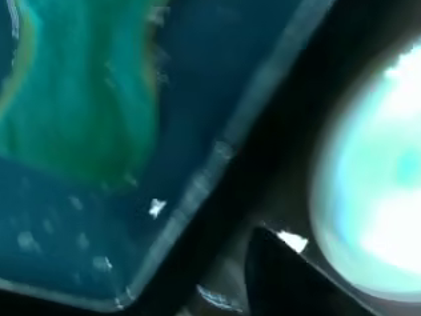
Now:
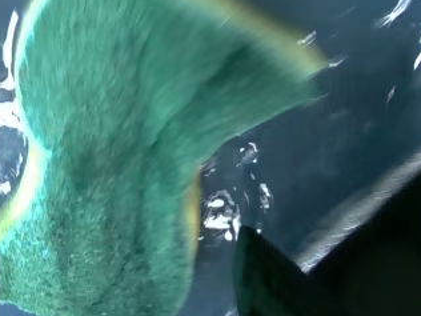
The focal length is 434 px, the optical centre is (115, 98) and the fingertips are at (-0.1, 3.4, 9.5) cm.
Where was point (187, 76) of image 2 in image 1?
out of view
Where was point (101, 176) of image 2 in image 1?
[81, 29]
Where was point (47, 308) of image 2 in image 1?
[43, 154]
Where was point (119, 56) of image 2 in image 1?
out of view
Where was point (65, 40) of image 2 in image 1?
out of view
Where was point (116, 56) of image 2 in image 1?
out of view
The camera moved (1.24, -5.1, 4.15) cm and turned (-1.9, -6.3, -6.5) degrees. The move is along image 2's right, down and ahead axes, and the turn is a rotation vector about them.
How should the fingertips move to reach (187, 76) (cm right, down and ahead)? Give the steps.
Match in image 1: out of view, so can't triangulate
Depth ~ 10.4 cm
Right of the camera = (x - centre x) * depth / focal length = (187 - 115) * 10.4 / 434 = 1.7 cm
Down from the camera = (y - centre y) * depth / focal length = (76 - 98) * 10.4 / 434 = -0.5 cm
Offset = (right, down, depth) - fingertips = (1.7, -0.5, 10.4) - (-0.1, 3.4, 9.5) = (1.8, -3.9, 0.9) cm
Would closing now pinch that exact spot? no
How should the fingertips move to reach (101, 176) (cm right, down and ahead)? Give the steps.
Match in image 1: (81, 29)
Lens distortion: small
With the camera's turn undone = (81, 29) rotated by (1.9, 6.3, 6.5) degrees = (138, 14)
Shift in y = 14 - 176 = -162 px
Pixels from centre = 14 - 98 = -84 px
Depth = (focal length * move down - pixels from centre * move ahead) / shift = (434 * (-5.1) - (-84) * 4.15) / (-162) = (-2213.4 - (-348.6)) / (-162) = -1864.8 / (-162) = 11.5 cm
Right of the camera = (x - centre x) * depth / focal length = (101 - 115) * 11.5 / 434 = -0.4 cm
Down from the camera = (y - centre y) * depth / focal length = (176 - 98) * 11.5 / 434 = 2.1 cm
Offset = (right, down, depth) - fingertips = (-0.4, 2.1, 11.5) - (-0.1, 3.4, 9.5) = (-0.3, -1.3, 2.0) cm
Would closing now pinch that exact spot? no
